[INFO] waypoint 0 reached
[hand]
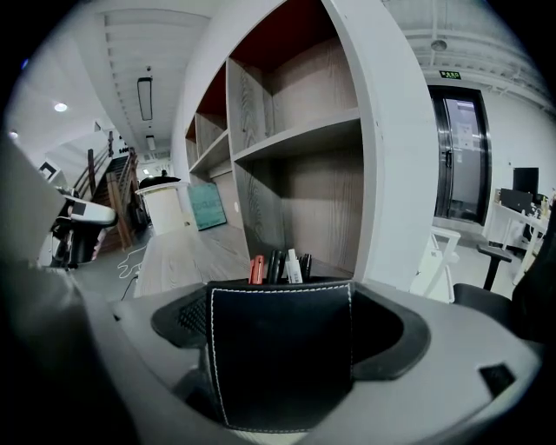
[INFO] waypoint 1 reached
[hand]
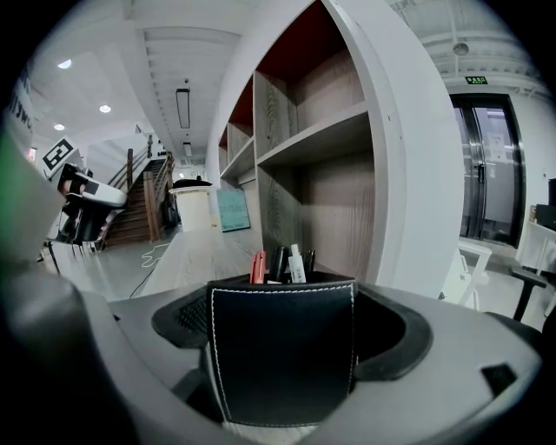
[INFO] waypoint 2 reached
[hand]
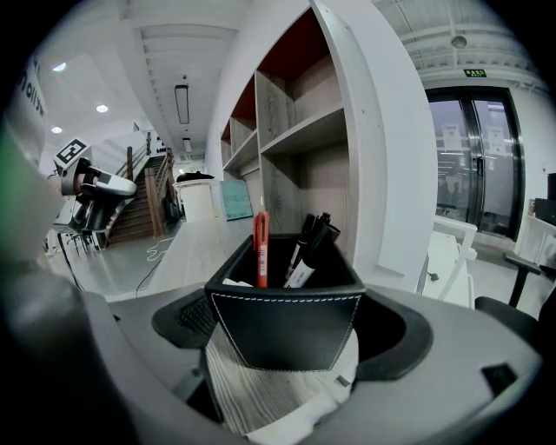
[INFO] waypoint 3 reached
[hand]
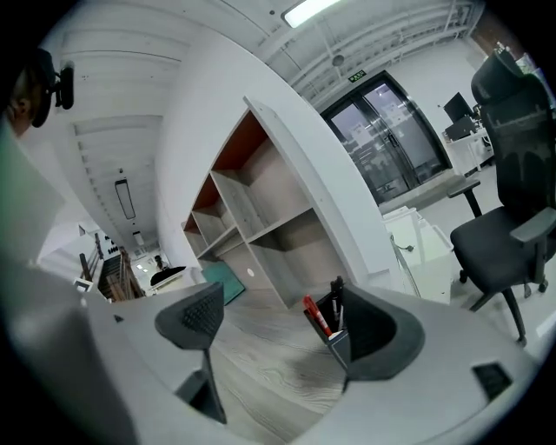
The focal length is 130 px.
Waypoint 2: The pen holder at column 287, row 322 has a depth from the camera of 3 inches.
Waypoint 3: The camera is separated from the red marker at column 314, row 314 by 7 inches.
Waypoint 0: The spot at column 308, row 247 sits 13 inches from the camera.
